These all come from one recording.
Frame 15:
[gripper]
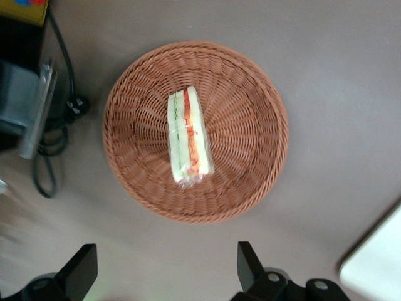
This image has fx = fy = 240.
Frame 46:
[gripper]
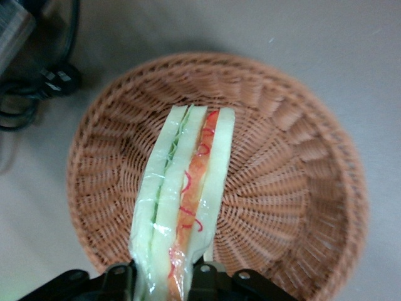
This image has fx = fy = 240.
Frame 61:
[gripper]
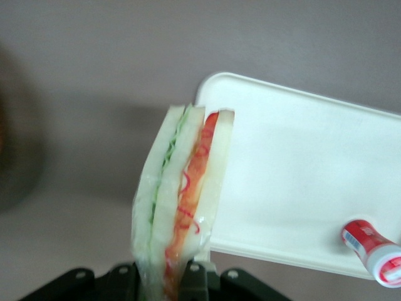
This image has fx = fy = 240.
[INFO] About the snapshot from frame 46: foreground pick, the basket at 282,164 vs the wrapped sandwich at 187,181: The wrapped sandwich.
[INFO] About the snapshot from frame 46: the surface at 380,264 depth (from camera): 26.0 cm.
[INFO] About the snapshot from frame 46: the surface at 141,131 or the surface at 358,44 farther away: The surface at 141,131.
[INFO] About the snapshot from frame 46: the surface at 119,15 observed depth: 26.2 cm.
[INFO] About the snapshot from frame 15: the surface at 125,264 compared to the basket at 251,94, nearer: The basket at 251,94.
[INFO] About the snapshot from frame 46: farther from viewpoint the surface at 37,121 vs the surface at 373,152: The surface at 37,121.
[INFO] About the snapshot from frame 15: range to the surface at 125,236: 51.2 cm.
